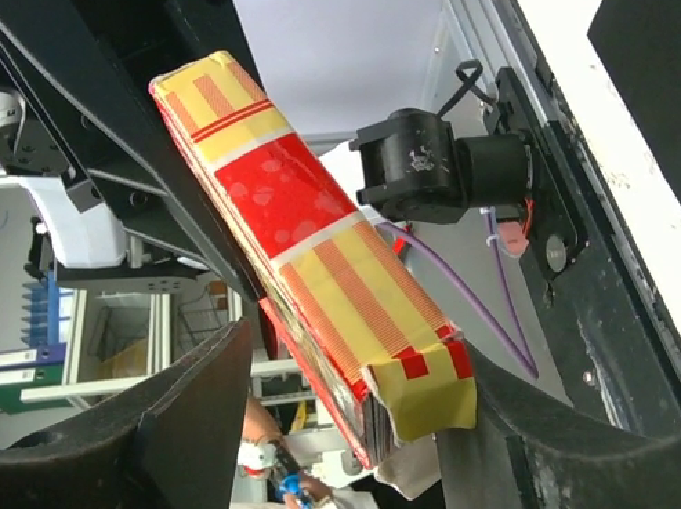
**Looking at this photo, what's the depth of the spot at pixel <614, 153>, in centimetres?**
Roughly 35.9 centimetres

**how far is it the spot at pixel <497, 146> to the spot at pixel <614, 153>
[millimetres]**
Roughly 107 millimetres

